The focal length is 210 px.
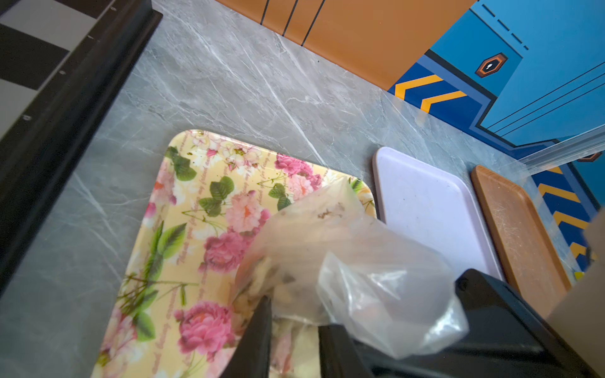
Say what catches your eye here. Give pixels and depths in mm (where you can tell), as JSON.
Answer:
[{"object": "floral tray", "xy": [183, 197], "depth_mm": 168}, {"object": "clear ziploc bag", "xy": [327, 249]}]

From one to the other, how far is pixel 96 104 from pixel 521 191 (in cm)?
76.1

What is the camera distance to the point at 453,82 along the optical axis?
1.398ft

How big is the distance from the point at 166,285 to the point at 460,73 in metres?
0.554

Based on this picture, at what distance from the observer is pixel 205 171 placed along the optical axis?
18.4 centimetres

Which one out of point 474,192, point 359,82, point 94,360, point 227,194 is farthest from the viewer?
point 474,192

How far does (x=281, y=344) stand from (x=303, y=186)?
150 mm

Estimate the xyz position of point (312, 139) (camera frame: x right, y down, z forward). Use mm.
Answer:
(21, -54, 264)

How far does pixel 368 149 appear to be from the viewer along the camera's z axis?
1.013 feet

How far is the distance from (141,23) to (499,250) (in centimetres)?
56.9

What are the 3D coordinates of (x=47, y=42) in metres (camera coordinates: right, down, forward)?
(-0.158, -0.085, 0.134)

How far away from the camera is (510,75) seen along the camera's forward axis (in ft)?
1.357

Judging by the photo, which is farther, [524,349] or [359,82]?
[359,82]

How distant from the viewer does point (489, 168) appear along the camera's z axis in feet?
1.620

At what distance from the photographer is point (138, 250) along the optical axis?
0.132 metres

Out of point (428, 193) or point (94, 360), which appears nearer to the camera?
point (94, 360)

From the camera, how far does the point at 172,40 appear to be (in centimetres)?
22.4

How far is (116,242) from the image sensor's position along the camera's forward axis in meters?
0.142
